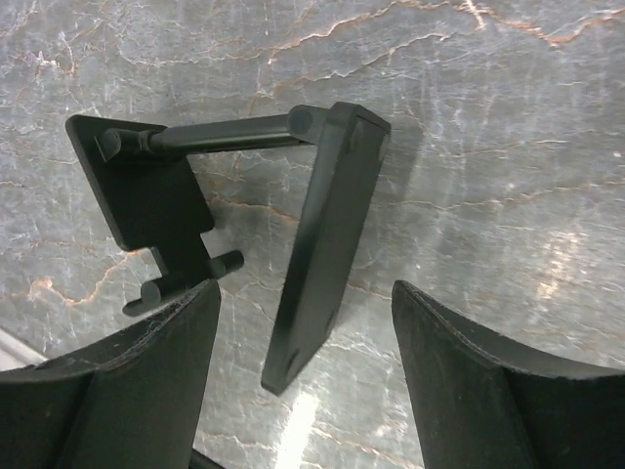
**Question:** Range to the spot at (x=77, y=132)?
(A) 16.8 cm (B) 29.3 cm (C) 5.5 cm (D) 9.6 cm
**Answer:** A

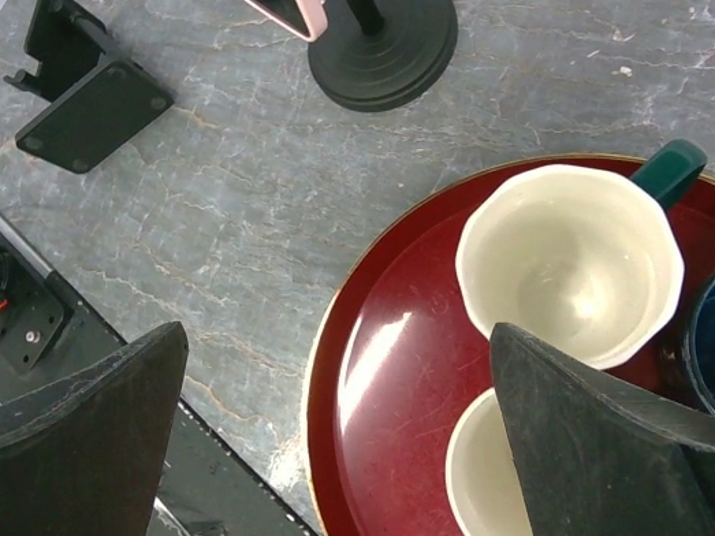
**Question:** Range to the spot at (x=650, y=115)?
(A) 32.1 cm (B) 68.5 cm
**Answer:** A

